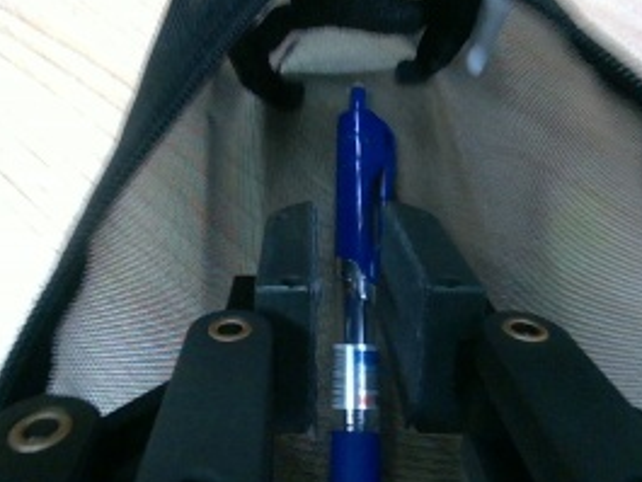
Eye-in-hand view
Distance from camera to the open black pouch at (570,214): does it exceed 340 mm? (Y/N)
N
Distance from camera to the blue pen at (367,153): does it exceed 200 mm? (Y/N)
N
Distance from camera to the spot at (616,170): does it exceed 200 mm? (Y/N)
N
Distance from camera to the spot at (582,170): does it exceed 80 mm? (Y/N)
Y
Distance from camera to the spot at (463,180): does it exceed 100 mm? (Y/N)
Y
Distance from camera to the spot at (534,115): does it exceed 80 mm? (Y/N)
Y
